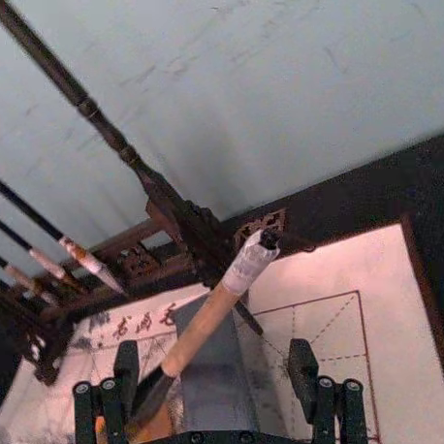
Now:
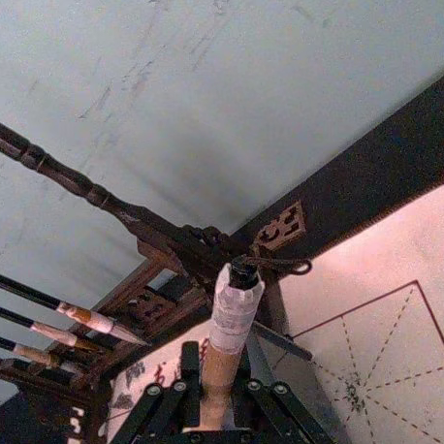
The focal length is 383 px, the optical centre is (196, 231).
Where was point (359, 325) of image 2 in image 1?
[305, 315]
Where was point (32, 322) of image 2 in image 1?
[30, 246]
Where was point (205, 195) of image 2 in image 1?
[205, 182]
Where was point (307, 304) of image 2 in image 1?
[268, 292]
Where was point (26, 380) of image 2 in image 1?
[3, 301]
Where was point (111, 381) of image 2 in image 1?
[75, 324]
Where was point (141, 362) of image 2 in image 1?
[107, 312]
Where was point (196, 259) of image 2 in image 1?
[191, 230]
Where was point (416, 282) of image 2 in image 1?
[357, 291]
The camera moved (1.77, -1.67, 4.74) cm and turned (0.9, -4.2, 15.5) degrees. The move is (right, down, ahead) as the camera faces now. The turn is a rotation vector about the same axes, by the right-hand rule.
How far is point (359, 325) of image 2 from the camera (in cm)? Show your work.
In image 1: (305, 315)
Lens distortion: small
With the camera's turn undone = (305, 315) rotated by (-0.9, 4.2, -15.5) degrees = (356, 287)
Parallax in y = 287 - 325 = -38 px
Pixels from centre = 287 - 231 = 56 px
Depth = (focal length · move down - pixels from centre · move ahead) / parallax = (383 · (-1.67) - 56 · 4.74) / (-38) = (-639.61 - 265.44) / (-38) = -905.05 / (-38) = 23.8 cm
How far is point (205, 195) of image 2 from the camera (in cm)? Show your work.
In image 1: (205, 182)
Lens distortion: small
With the camera's turn undone = (205, 182) rotated by (-0.9, 4.2, -15.5) degrees = (220, 183)
Parallax in x = 220 - 205 = 15 px
Pixels from centre = 220 - 196 = 24 px
Depth = (focal length · move right - pixels from centre · move ahead) / parallax = (383 · 1.77 - 24 · 4.74) / 15 = (677.91 - 113.76) / 15 = 564.15 / 15 = 37.6 cm
